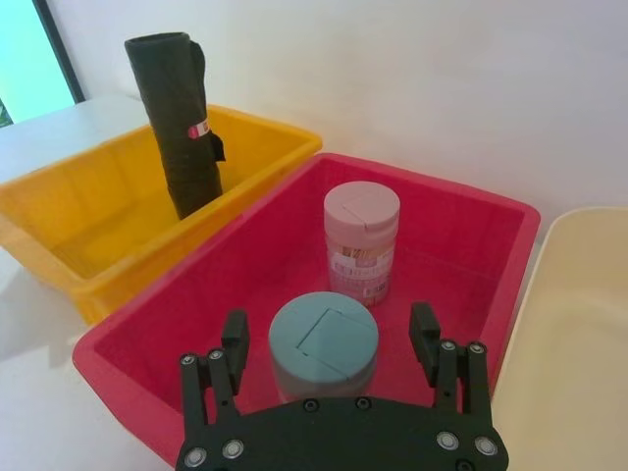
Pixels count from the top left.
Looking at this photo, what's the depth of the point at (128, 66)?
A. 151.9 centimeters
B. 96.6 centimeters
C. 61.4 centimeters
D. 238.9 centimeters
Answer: C
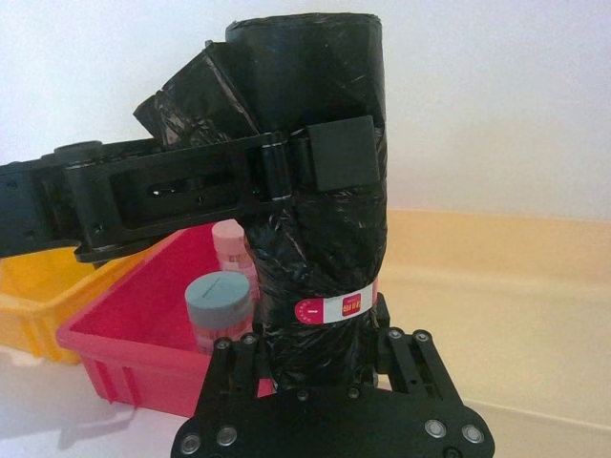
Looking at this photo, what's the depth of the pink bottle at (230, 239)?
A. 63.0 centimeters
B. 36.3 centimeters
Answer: B
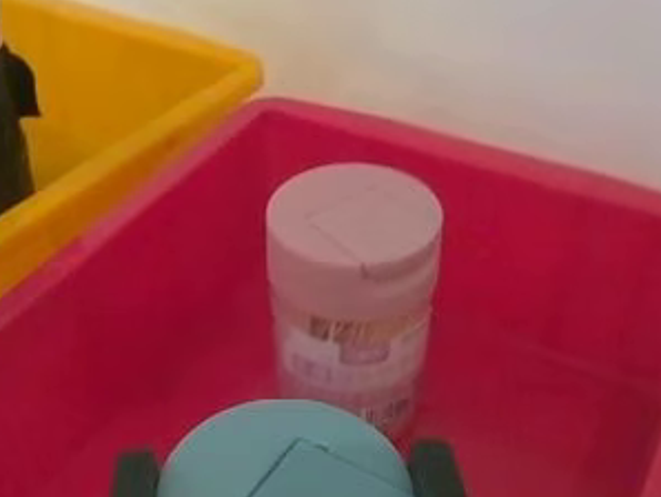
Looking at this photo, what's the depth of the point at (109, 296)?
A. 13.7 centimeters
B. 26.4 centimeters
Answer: B
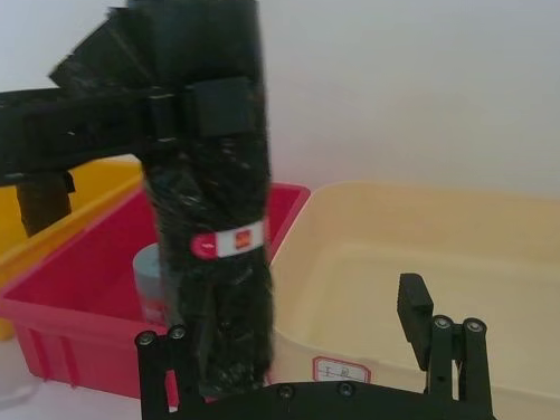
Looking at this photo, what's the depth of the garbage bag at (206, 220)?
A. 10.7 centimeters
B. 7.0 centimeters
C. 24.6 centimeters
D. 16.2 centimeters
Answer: D
